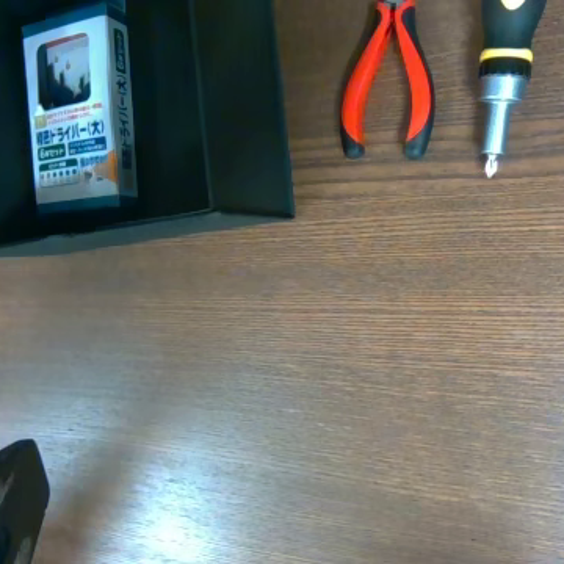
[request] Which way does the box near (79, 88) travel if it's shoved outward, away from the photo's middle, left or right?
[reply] left
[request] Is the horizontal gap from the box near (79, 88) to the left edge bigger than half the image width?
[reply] no
